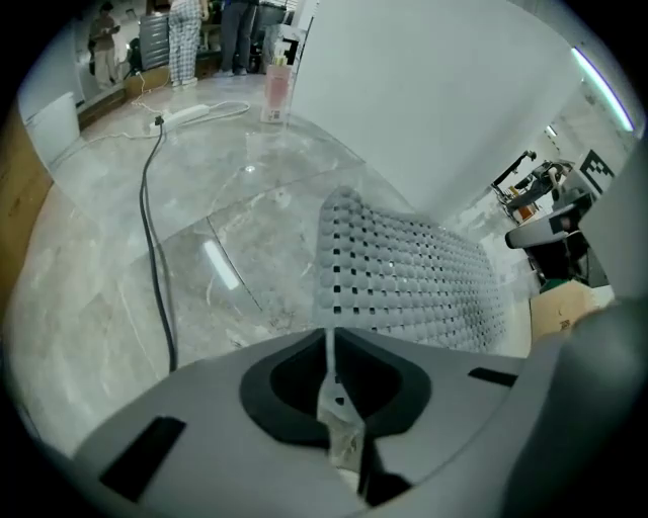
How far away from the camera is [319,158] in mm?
352

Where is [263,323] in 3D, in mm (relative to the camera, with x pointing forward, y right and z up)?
(166, -75, -82)

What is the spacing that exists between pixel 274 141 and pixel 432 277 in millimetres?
503

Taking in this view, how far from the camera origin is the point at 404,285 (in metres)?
0.243

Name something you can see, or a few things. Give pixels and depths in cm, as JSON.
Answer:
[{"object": "mat", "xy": [405, 272], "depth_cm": 25.8}]

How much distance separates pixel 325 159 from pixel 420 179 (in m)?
0.249

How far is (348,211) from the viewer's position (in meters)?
0.266

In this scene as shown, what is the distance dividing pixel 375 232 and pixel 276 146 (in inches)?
12.73

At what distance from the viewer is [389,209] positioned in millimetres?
334

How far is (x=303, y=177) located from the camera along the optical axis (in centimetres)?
29.8

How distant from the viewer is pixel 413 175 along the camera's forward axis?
338 millimetres

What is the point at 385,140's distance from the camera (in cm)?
34.0

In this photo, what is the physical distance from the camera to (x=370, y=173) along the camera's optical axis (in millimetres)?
390

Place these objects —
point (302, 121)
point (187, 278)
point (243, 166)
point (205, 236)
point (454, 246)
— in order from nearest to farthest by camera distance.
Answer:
point (187, 278) → point (205, 236) → point (243, 166) → point (454, 246) → point (302, 121)

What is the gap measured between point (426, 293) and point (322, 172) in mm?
336

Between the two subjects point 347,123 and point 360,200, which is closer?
point 360,200

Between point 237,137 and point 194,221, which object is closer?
point 194,221

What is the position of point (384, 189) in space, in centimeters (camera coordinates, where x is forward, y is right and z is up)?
(37.1, 15.1, 17.1)
